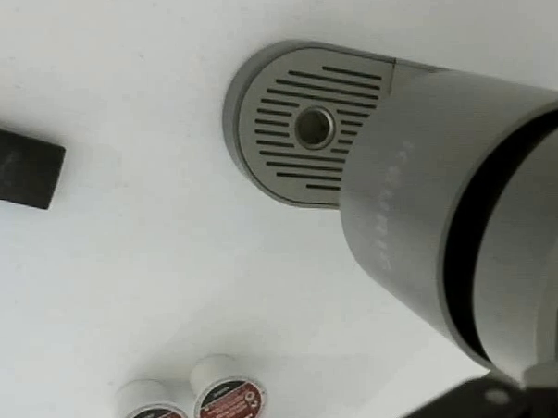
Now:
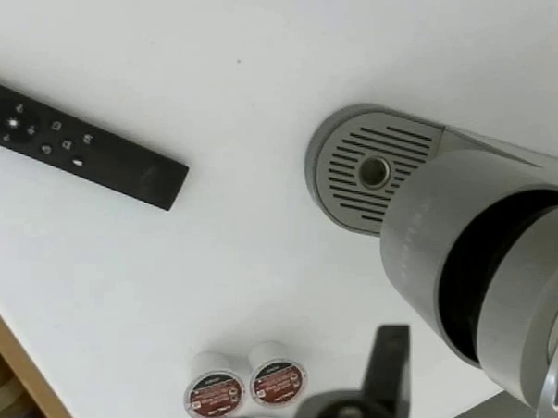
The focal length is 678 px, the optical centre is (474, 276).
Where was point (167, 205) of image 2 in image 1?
[43, 202]
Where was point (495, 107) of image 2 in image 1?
[452, 31]
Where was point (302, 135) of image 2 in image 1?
[213, 89]
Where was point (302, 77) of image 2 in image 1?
[200, 11]
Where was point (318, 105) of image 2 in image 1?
[229, 48]
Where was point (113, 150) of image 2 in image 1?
out of view
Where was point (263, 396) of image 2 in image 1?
out of view
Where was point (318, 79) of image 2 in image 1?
[223, 12]
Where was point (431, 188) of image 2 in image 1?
[404, 126]
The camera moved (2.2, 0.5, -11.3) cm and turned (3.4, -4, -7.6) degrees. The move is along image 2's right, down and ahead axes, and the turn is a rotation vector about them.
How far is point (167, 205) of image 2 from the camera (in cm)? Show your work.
Match in image 1: (43, 202)
Lens distortion: small
Without the rotation = (43, 202) rotated by (-3.4, 4, 7.6) degrees = (119, 194)
Parallax in x = 119 - 167 = -48 px
Pixels from centre = 119 - 474 = -355 px
Depth = (focal length × move right - pixels from centre × move ahead) / parallax = (678 × 2.2 - (-355) × (-11.3)) / (-48) = (1491.6 - 4011.5) / (-48) = -2519.9 / (-48) = 52.5 cm
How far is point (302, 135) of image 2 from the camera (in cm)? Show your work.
Match in image 1: (213, 89)
Lens distortion: small
Without the rotation = (213, 89) rotated by (-3.4, 4, 7.6) degrees = (293, 107)
Parallax in y = 107 - 135 = -28 px
Pixels from centre = 107 - 276 = -169 px
Depth = (focal length × move down - pixels from centre × move ahead) / parallax = (678 × 0.5 - (-169) × (-11.3)) / (-28) = (339 - 1909.7) / (-28) = -1570.7 / (-28) = 56.1 cm
